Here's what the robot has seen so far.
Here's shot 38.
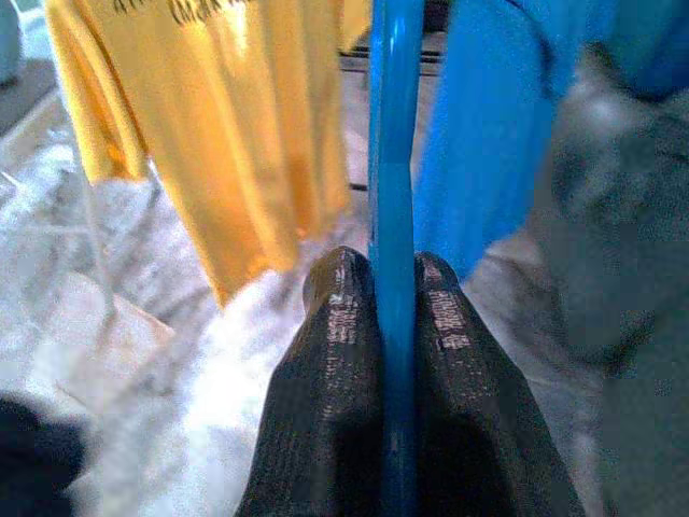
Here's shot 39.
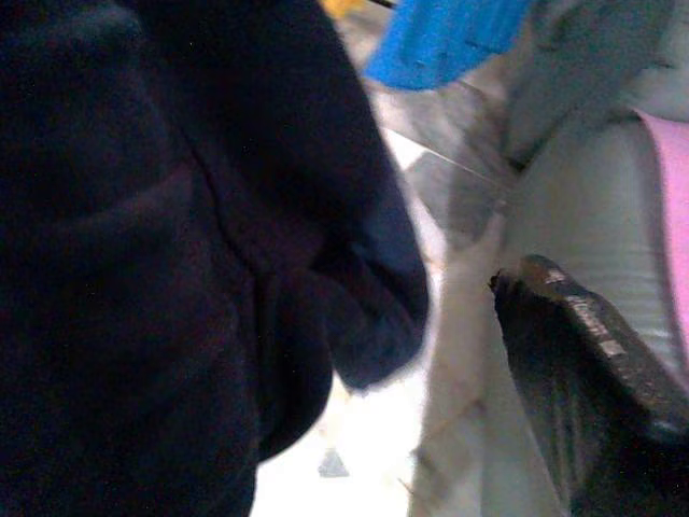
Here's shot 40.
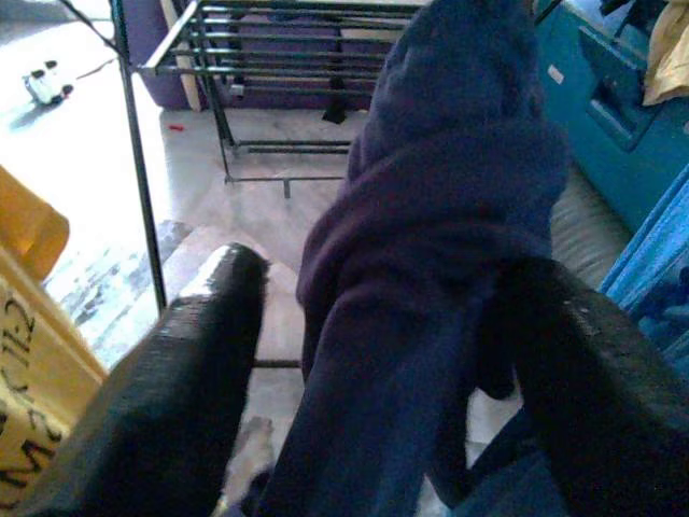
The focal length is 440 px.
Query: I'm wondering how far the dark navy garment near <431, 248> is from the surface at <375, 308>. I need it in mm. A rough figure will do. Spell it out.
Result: sixteen millimetres
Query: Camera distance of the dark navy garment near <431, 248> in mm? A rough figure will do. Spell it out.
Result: eighty-four millimetres
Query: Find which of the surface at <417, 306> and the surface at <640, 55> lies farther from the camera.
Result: the surface at <640, 55>
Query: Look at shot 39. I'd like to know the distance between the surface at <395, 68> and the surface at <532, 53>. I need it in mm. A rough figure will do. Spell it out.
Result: three hundred eighteen millimetres
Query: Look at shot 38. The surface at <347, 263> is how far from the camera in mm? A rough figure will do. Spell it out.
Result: eighty-two millimetres
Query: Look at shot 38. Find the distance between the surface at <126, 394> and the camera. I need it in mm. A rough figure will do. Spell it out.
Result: eight hundred sixteen millimetres
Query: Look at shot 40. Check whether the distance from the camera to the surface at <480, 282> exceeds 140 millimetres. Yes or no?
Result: no
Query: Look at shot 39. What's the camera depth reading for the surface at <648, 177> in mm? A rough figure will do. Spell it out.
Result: five hundred twenty-three millimetres
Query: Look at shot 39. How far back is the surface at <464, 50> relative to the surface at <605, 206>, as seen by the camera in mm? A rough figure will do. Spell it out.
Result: three hundred eighty-six millimetres
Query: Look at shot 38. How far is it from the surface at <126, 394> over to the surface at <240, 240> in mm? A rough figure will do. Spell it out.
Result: three hundred eighty-four millimetres
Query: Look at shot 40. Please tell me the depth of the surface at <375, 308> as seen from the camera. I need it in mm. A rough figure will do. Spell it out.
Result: eighty-two millimetres
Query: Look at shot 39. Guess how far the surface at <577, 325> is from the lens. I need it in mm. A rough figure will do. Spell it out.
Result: sixty-eight millimetres
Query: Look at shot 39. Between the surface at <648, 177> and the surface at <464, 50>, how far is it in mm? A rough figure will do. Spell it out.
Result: five hundred forty-seven millimetres
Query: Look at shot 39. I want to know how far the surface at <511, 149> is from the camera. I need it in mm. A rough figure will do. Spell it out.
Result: nine hundred seventy-four millimetres
